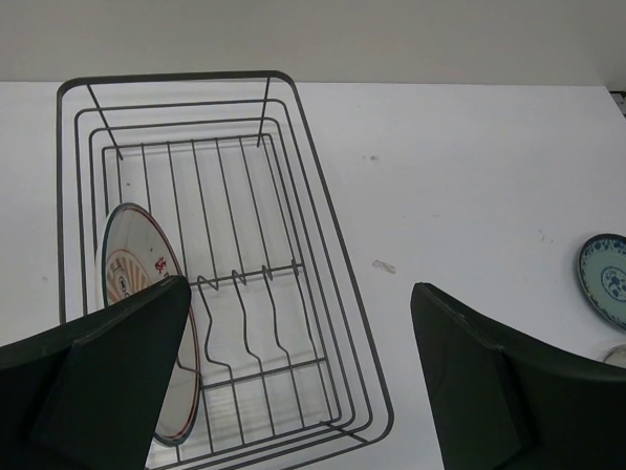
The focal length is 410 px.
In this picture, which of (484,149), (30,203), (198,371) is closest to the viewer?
(198,371)

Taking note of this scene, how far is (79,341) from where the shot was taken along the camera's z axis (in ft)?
0.280

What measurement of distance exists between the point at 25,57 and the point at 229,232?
331mm

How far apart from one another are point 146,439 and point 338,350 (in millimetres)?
366

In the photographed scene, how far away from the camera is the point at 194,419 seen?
0.378m

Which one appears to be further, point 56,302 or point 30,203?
point 30,203

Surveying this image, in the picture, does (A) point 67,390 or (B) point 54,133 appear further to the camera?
(B) point 54,133

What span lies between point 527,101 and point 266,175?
0.496 meters

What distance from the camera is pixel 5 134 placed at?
0.500 metres

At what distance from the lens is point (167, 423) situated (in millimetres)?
314

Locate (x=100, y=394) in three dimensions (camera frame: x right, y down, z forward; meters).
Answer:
(-0.047, 0.036, 0.091)

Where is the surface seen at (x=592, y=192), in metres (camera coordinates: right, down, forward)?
(0.449, -0.068, 0.653)

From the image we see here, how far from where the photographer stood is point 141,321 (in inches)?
4.36

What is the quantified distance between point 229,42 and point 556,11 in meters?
0.471

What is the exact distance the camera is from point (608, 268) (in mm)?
588

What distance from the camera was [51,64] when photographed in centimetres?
52.2

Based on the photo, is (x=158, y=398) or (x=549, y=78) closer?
(x=158, y=398)

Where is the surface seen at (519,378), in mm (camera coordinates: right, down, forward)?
(36, 25, 70)

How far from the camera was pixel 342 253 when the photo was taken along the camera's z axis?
0.520 metres

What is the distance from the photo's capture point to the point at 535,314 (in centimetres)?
53.5

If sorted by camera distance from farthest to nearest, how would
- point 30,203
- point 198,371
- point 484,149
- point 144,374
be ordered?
point 484,149 → point 30,203 → point 198,371 → point 144,374

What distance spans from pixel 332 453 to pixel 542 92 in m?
0.699

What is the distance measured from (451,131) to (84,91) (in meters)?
0.533
